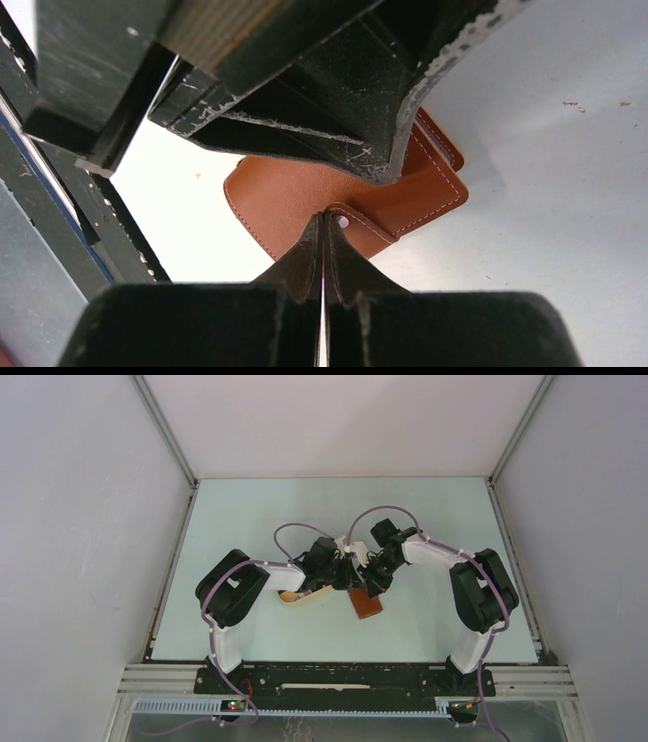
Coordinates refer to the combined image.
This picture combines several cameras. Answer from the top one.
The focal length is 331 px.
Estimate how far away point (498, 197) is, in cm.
14.7
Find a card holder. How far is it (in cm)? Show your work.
Location: (287, 195)
Edge pixels: (243, 225), (464, 164)
Span in pixels = sqrt((464 - 243)**2 + (225 - 164)**2) = 229 px
True span ~ 11.3 cm
Depth = focal length * true span / span in pixels = 331 * 11.3 / 229 = 16.3 cm
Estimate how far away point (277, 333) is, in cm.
3.1
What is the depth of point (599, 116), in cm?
12.2
